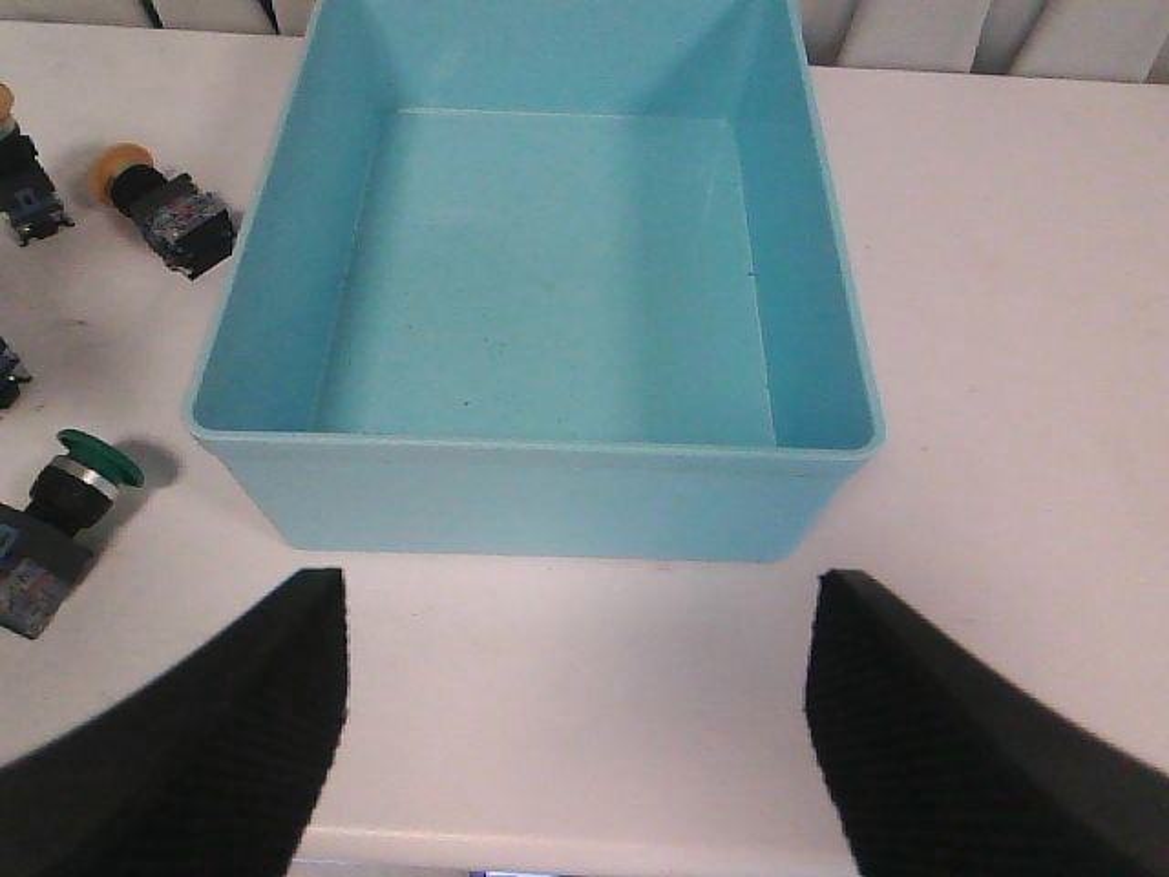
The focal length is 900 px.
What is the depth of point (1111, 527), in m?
0.40
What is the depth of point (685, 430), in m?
0.42
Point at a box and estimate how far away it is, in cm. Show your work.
Position in the image: (530, 485)
Edge pixels: (232, 280), (850, 280)
Span in the image = 850 - 232 = 618 px
Physical span ≈ 23.4 cm
Distance from the camera = focal length × physical span / span in the image = 900 × 23.4 / 618 = 34.1 cm
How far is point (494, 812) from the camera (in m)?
0.33
